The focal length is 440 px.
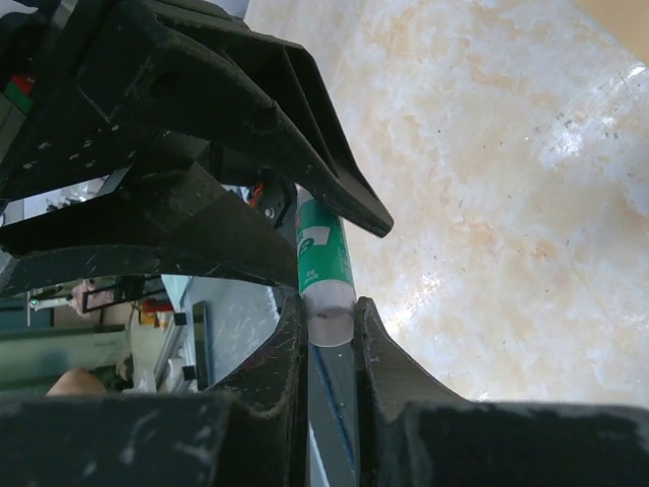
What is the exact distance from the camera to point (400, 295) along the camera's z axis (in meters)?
0.364

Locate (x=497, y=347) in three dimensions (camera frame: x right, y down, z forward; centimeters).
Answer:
(11.3, 6.8, 27.9)

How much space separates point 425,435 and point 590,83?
261 mm

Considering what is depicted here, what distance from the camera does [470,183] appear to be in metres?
0.301

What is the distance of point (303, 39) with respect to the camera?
0.515m

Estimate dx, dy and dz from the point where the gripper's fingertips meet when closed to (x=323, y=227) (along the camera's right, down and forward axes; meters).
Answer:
(-0.005, -0.027, 0.012)

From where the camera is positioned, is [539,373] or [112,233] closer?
[112,233]

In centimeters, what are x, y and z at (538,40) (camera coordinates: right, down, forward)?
(12.9, -12.2, 25.5)

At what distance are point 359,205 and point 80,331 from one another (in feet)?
17.131

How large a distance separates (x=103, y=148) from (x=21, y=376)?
17.501 feet

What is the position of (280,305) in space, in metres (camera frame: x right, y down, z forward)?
(-0.054, 0.077, 0.546)

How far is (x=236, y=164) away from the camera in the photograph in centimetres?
56.7

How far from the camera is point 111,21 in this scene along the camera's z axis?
0.086 metres

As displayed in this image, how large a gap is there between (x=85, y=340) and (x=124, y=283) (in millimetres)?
1868

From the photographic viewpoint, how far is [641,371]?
20.6cm

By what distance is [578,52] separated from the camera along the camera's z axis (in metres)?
0.234

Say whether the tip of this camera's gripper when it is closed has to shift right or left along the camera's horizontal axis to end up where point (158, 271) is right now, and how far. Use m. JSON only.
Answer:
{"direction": "left", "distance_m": 0.063}

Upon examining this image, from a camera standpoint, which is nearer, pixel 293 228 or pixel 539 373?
pixel 539 373

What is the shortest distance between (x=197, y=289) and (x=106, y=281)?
2.654 meters

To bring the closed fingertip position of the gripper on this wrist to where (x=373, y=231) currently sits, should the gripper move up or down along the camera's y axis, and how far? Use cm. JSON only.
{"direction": "up", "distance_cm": 2.6}

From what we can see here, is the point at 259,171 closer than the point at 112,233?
No

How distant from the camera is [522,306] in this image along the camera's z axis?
263 mm

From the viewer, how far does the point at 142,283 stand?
10.815 feet

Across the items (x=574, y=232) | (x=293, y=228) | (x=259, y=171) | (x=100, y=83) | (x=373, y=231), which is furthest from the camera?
(x=259, y=171)

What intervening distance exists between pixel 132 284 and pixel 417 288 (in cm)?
327.3

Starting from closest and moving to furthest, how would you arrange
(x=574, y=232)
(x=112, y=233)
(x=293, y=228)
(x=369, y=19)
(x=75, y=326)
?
1. (x=112, y=233)
2. (x=574, y=232)
3. (x=369, y=19)
4. (x=293, y=228)
5. (x=75, y=326)

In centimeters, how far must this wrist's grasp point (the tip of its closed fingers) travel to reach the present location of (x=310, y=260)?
1.8
